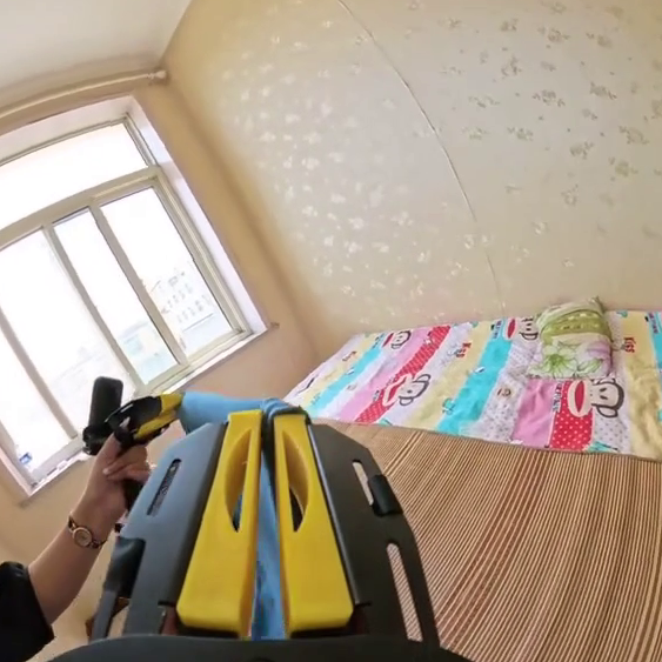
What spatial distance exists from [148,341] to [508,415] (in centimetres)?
194.9

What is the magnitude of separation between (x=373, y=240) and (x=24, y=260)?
2055 millimetres

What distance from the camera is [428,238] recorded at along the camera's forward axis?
5.129ft

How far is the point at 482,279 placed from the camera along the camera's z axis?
4.803 ft

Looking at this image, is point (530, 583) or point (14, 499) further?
point (14, 499)

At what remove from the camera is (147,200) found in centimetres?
207.7

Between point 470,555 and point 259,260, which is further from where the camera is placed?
point 259,260

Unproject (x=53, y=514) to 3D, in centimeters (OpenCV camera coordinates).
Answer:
(-155.2, 94.5, 120.0)

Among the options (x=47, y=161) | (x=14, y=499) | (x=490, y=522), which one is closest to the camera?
(x=490, y=522)

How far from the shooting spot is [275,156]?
1890 millimetres

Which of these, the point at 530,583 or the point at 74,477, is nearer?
the point at 530,583

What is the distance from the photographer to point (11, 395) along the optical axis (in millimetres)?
1276

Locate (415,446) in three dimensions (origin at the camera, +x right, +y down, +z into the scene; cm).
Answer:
(26.0, 32.6, 93.1)

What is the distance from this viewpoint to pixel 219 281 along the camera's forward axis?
2.257 meters

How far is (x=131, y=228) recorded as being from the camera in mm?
1969

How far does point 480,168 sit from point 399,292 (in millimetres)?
755

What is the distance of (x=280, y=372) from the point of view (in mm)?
2213

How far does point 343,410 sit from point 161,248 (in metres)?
1.684

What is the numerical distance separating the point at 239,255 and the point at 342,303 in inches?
30.44

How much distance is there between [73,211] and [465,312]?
2.368m

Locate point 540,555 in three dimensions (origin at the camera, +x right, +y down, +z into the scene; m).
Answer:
(0.425, 0.379, 0.469)

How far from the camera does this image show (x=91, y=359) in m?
1.633

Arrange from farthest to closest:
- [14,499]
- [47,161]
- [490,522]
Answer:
1. [47,161]
2. [14,499]
3. [490,522]
